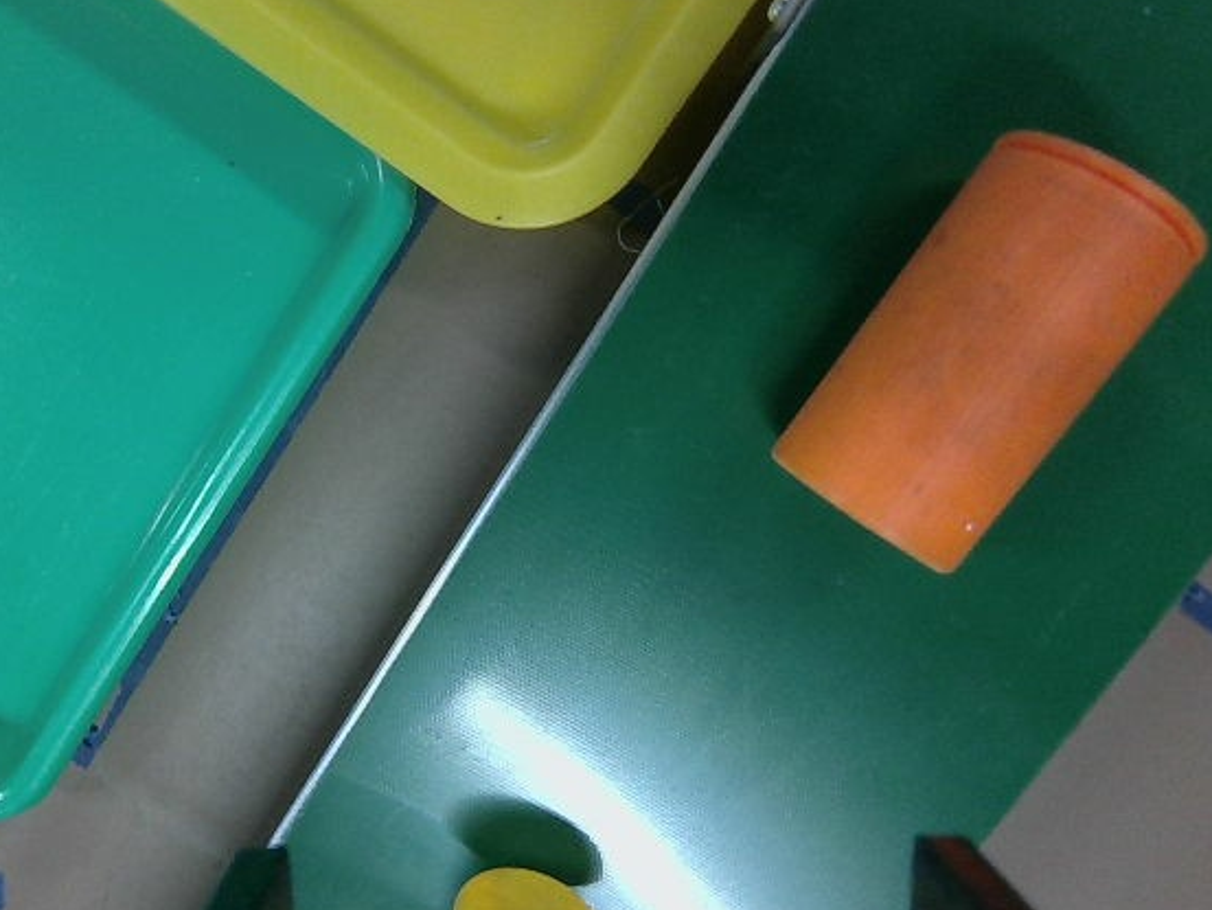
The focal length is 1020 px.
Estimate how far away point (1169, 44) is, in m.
0.219
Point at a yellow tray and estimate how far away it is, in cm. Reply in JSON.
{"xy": [522, 91], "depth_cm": 28.9}
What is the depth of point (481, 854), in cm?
26.5
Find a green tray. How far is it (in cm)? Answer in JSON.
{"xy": [99, 255], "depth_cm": 30.3}
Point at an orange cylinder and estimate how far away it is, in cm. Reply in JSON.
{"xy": [1057, 255], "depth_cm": 19.9}
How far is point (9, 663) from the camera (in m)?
0.330
